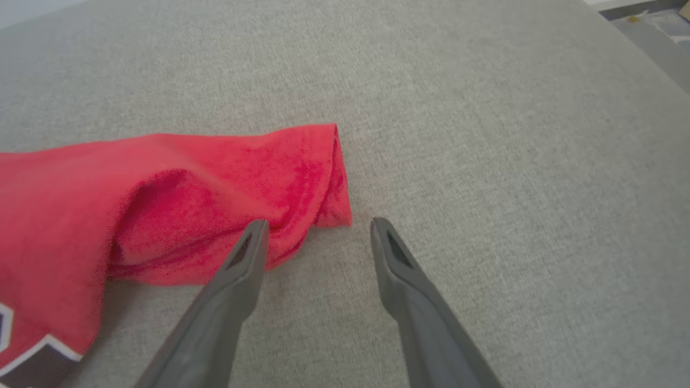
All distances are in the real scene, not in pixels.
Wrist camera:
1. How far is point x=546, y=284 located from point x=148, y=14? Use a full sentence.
The estimated distance from point x=148, y=14 to point x=546, y=284 is 340 millimeters.
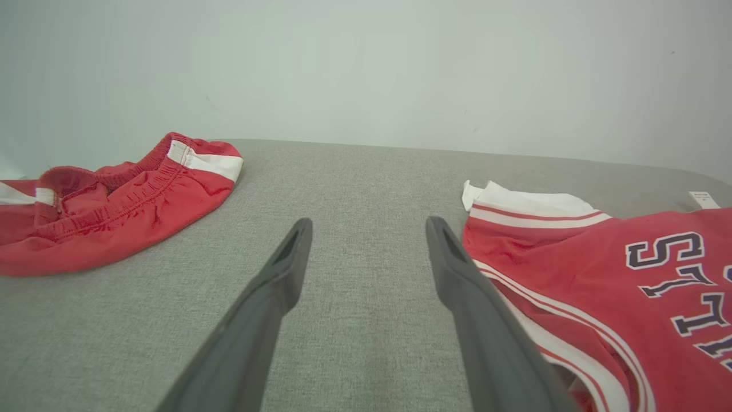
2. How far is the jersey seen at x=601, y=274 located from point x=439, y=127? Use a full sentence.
The estimated distance from point x=439, y=127 to the jersey seen at x=601, y=274 is 499 millimeters.
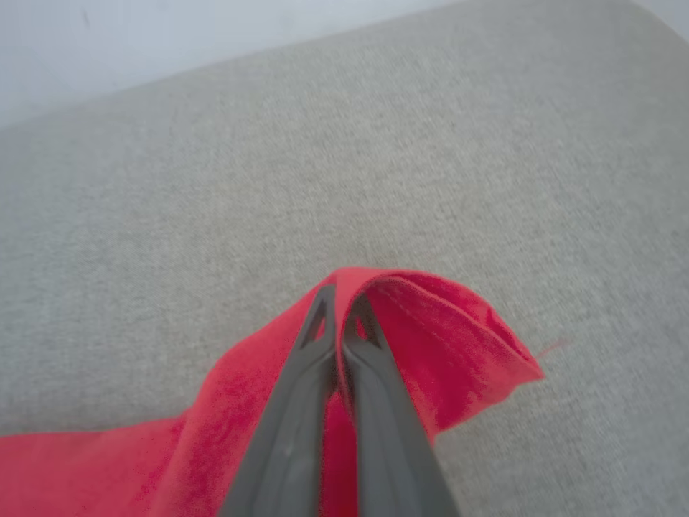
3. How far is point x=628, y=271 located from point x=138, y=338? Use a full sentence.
The estimated distance from point x=138, y=338 to point x=628, y=271 is 226 millimeters.
